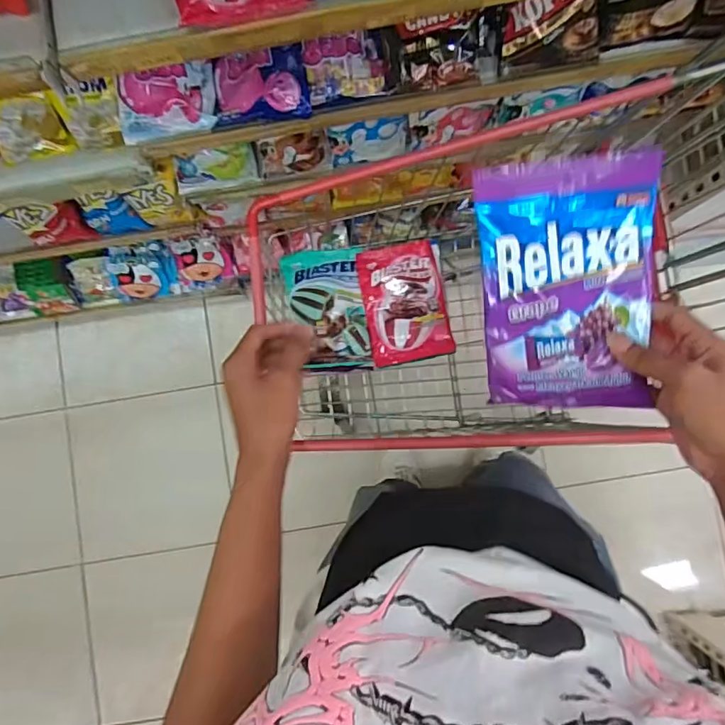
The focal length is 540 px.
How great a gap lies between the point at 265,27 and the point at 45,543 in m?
1.359

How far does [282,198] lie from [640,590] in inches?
48.89

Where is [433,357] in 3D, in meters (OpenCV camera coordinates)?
(0.123, -0.009, 0.928)

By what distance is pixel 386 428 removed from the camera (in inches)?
36.47

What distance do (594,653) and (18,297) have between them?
1384 millimetres

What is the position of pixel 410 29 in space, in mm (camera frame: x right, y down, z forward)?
(60, -417, 673)

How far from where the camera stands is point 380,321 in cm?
88.7

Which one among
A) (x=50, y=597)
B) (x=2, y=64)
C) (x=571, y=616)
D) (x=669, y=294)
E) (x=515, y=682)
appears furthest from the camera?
(x=50, y=597)

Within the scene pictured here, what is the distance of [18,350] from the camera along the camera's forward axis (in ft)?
4.446

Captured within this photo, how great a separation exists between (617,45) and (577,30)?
8.2 cm

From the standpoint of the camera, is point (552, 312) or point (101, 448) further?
point (101, 448)

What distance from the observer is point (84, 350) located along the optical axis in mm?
1376

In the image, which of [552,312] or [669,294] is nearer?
[552,312]

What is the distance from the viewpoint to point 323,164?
2.888ft

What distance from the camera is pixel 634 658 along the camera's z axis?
1.110 ft

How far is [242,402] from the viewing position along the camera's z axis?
432mm

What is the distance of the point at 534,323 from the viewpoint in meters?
0.435

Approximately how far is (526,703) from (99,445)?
1356mm

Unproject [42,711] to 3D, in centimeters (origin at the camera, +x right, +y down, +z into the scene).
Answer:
(-79.9, 86.9, 134.1)

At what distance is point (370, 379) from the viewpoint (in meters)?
0.925

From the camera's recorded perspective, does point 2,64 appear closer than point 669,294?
Yes

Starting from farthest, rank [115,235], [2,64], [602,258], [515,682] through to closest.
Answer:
[115,235] → [2,64] → [602,258] → [515,682]

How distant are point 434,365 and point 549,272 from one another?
51.8 centimetres
